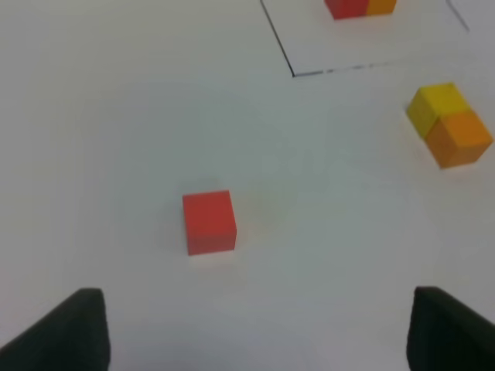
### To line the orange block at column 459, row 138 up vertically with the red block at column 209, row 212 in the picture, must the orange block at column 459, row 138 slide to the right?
no

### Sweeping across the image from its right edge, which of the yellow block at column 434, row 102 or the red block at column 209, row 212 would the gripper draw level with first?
the yellow block

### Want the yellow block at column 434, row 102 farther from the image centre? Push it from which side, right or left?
left

